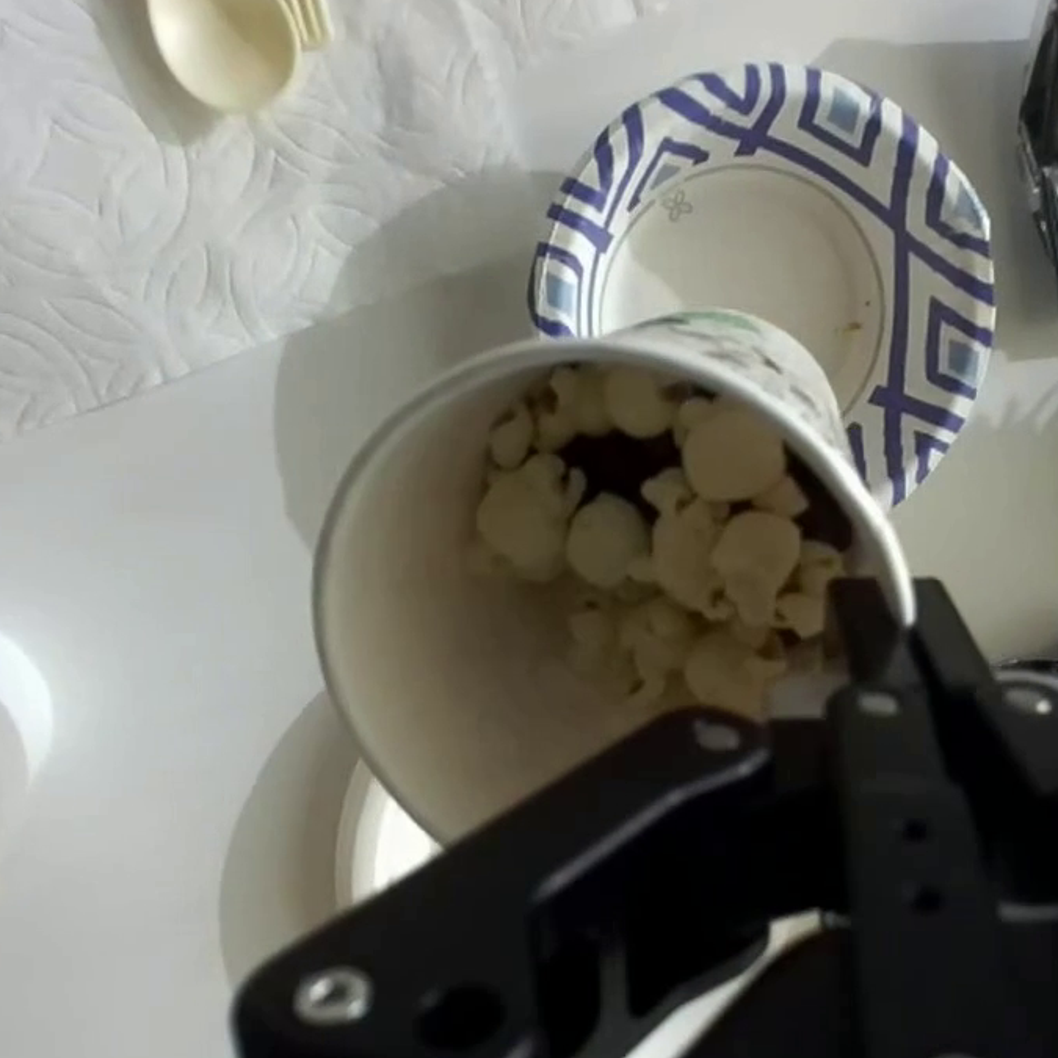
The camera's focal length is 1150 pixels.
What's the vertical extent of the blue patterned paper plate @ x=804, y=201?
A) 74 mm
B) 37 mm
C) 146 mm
B
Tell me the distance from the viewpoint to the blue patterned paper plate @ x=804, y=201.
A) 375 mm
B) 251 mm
A
